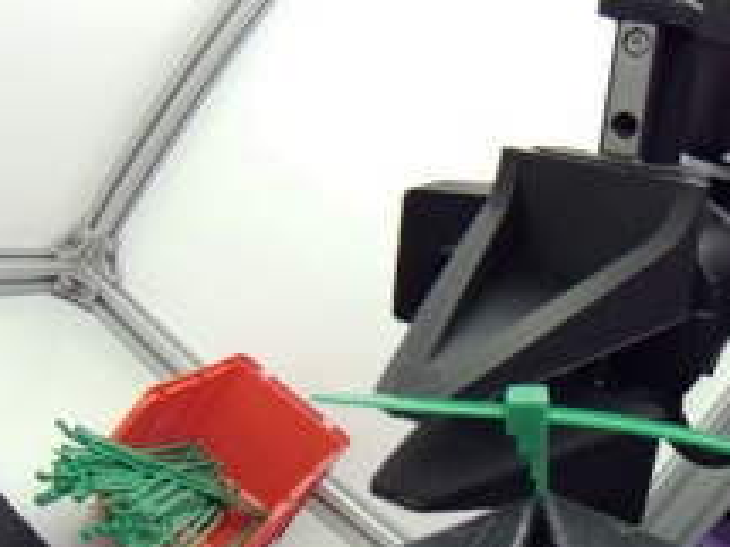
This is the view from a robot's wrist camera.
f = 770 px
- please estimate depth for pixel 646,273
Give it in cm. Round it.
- around 14 cm
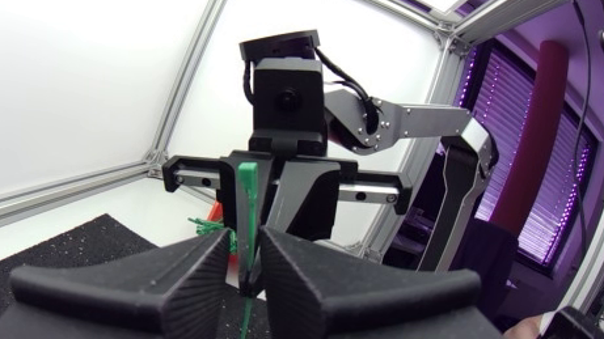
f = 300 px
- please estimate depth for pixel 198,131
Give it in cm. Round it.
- around 86 cm
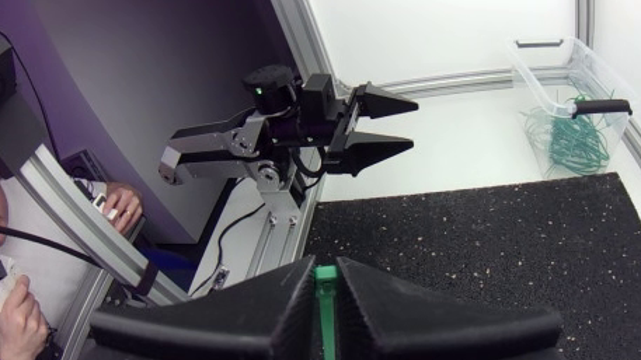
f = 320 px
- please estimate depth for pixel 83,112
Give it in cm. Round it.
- around 111 cm
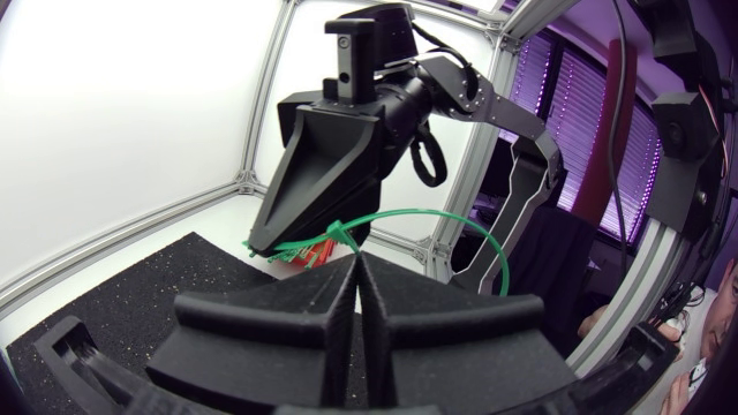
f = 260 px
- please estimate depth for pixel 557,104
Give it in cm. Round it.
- around 199 cm
